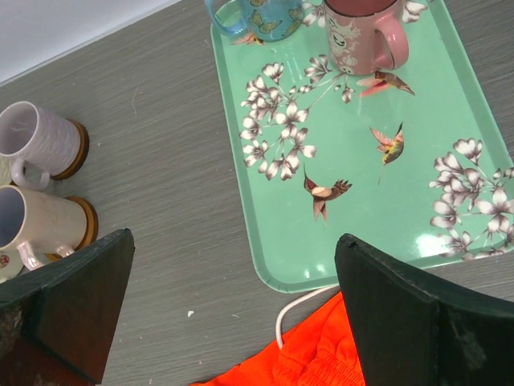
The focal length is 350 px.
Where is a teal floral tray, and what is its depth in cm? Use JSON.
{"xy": [429, 199], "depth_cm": 40.4}
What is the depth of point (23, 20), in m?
0.604
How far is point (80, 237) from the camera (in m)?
0.529
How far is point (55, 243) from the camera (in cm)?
48.8
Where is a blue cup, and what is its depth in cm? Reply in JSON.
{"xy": [270, 16], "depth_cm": 46.2}
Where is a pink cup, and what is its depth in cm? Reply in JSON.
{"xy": [367, 38], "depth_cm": 38.2}
